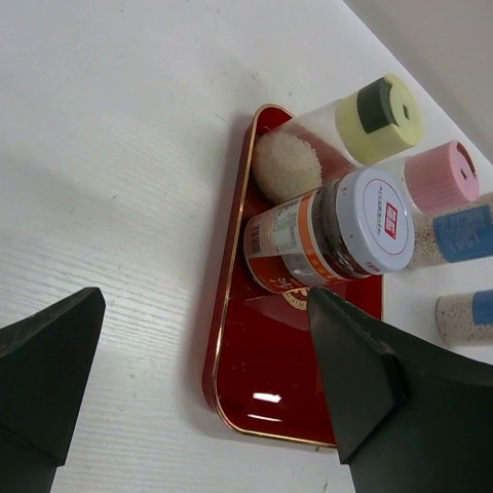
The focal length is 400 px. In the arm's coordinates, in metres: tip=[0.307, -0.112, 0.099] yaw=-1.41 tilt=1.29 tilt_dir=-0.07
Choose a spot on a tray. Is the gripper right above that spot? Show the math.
Tray: at (261, 377)
Where the gripper would land: (106, 324)
Offset right in the image ≈ 0.110 m
Offset up in the image ≈ -0.025 m
Image right, in the arm's axes = (cos(yaw), sin(yaw)) = (cos(-1.41), sin(-1.41)) = (0.160, -0.987)
Image up, in the arm's axes = (-sin(yaw), cos(yaw)) = (0.987, 0.160)
Move = offset right × image right + offset up × image up = 0.110 × (0.160, -0.987) + (-0.025) × (0.987, 0.160) = (-0.007, -0.113) m
Target = tip + move = (0.307, -0.112) + (-0.007, -0.113) = (0.300, -0.225) m
Distance to move = √((-0.007)² + (-0.113)²) = 0.113 m
Lined up (within 0.02 m)? 0.113 ≥ 0.02, so no
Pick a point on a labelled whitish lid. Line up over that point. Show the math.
Labelled whitish lid: at (373, 211)
Where the gripper would land: (106, 324)
Offset right in the image ≈ 0.104 m
Offset up in the image ≈ 0.059 m
Image right, in the arm's axes = (cos(yaw), sin(yaw)) = (cos(-1.41), sin(-1.41)) = (0.160, -0.987)
Image up, in the arm's axes = (-sin(yaw), cos(yaw)) = (0.987, 0.160)
Move = offset right × image right + offset up × image up = 0.104 × (0.160, -0.987) + 0.059 × (0.987, 0.160) = (0.075, -0.093) m
Target = tip + move = (0.307, -0.112) + (0.075, -0.093) = (0.382, -0.205) m
Distance to move = √(0.075² + (-0.093)²) = 0.119 m
Lined up before moving (within 0.02 m)? 0.119 ≥ 0.02, so no
